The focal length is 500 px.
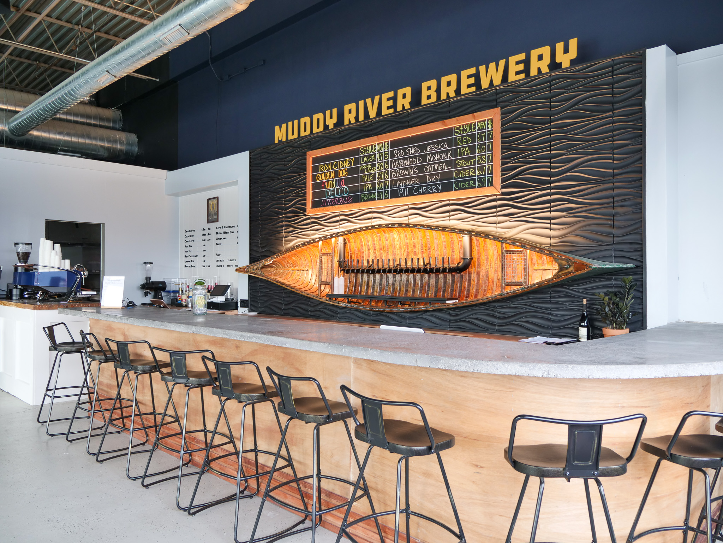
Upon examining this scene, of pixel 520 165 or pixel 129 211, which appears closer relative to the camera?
pixel 520 165

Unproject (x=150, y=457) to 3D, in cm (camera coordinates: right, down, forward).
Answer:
(-146, 129, 347)

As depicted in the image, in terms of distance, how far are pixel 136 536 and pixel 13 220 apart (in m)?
6.12

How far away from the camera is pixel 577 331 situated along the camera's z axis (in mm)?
3783

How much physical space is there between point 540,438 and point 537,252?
6.93ft

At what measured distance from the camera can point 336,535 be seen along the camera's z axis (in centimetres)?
279

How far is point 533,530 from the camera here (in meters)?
1.85

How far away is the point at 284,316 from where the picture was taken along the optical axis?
243 inches

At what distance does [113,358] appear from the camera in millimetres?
4145

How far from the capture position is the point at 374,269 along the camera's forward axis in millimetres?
5031

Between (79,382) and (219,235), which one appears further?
(219,235)

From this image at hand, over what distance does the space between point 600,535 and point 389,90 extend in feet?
14.9

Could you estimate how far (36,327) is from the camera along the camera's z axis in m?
5.37

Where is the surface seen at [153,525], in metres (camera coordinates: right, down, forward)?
(-1.20, 1.46, 2.89)

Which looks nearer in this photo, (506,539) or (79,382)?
(506,539)

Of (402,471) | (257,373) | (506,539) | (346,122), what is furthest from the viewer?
(346,122)

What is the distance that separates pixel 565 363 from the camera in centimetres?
189

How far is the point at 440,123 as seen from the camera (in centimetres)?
461

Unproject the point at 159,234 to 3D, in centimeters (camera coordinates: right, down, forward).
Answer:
(-341, -62, 848)

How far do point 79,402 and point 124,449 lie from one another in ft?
3.31

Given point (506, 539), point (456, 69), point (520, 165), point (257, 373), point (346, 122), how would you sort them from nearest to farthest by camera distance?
point (506, 539)
point (257, 373)
point (520, 165)
point (456, 69)
point (346, 122)

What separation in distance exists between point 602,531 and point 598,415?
512 millimetres

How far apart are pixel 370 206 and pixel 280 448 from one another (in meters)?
3.07
